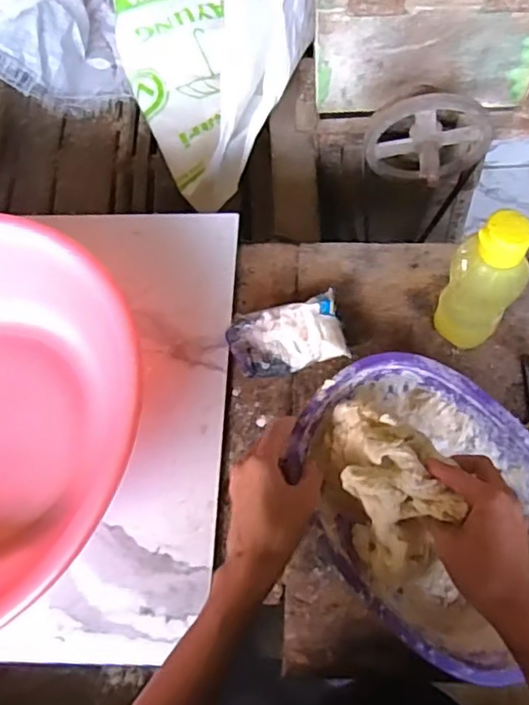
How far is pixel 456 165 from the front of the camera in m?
1.01

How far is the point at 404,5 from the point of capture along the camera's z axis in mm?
795

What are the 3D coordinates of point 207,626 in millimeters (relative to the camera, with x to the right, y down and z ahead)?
(-40, 203, 479)

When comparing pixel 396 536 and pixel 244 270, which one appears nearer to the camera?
pixel 396 536

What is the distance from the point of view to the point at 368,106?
98.3 centimetres

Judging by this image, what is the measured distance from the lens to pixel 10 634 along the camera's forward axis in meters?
0.62

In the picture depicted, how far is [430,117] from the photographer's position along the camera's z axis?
885mm

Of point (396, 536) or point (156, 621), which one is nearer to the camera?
point (396, 536)

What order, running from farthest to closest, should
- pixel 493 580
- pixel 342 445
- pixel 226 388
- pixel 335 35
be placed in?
1. pixel 335 35
2. pixel 226 388
3. pixel 342 445
4. pixel 493 580

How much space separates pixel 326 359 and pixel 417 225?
63.9cm

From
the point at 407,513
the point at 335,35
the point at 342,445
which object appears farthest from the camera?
the point at 335,35

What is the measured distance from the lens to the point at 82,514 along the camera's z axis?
1.805ft

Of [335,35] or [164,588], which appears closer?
[164,588]

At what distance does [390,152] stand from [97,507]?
27.72 inches

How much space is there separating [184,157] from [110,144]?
0.27 m

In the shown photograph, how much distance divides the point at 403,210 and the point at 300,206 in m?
0.26

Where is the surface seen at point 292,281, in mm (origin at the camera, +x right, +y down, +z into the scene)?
(36, -89, 743)

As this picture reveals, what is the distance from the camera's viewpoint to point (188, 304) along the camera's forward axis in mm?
739

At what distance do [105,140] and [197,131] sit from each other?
11.50 inches

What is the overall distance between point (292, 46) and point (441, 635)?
2.863 ft

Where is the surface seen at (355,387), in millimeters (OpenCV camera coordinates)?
(95, 35, 630)

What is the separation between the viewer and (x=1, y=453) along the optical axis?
27.71 inches

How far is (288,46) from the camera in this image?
971 millimetres
